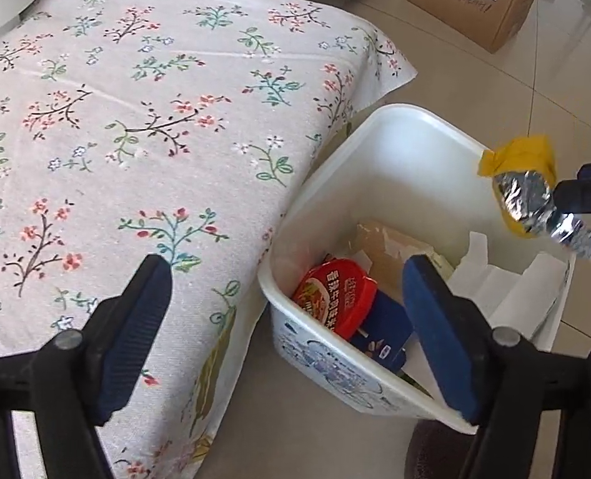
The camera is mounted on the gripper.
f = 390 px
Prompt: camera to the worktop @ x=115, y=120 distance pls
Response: It's about 0.222 meters away.

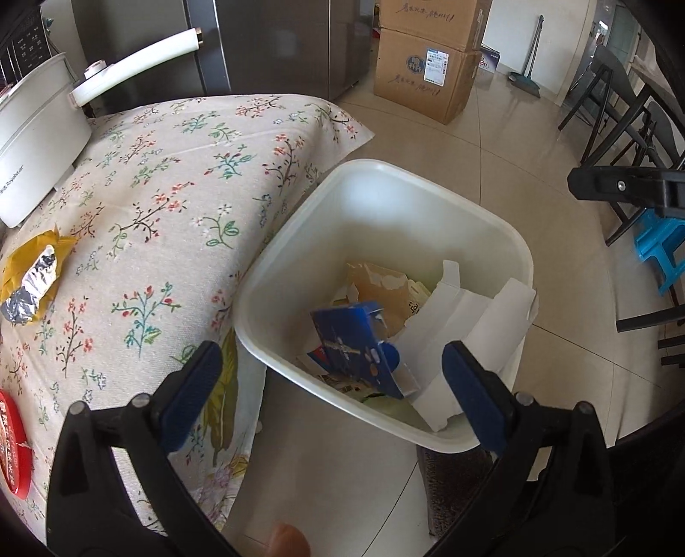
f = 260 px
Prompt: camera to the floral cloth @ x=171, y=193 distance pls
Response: It's about 0.171 meters away.

